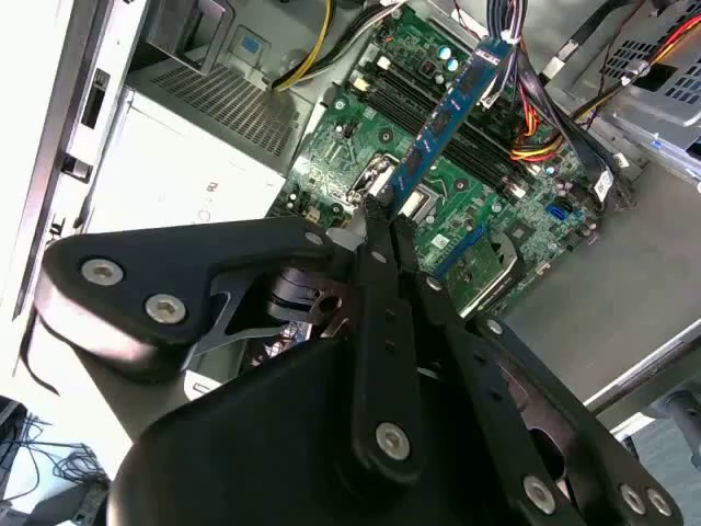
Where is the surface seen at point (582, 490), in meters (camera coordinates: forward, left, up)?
(0.084, -0.046, -0.045)

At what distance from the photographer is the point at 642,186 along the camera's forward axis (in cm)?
34.7

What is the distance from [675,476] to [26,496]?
311.6 cm

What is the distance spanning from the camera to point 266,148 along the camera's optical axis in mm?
224

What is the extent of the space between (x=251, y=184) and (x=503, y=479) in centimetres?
17.8

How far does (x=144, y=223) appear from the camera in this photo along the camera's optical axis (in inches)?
8.76

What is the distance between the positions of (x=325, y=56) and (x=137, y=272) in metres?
0.27

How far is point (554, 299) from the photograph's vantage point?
1.237ft

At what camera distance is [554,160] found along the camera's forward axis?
1.126 feet

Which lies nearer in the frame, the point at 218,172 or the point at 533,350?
the point at 218,172

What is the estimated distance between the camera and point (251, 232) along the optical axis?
0.10m

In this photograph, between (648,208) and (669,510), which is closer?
(669,510)

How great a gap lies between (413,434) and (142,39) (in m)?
0.19

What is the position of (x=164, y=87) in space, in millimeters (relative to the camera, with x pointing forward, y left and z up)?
(209, 89, 84)

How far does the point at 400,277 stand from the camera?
13.0 centimetres

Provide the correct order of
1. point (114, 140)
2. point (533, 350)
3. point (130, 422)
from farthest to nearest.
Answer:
point (533, 350), point (114, 140), point (130, 422)

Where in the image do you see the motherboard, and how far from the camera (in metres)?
(334, 164), 0.353 metres

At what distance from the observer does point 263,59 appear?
0.32 m
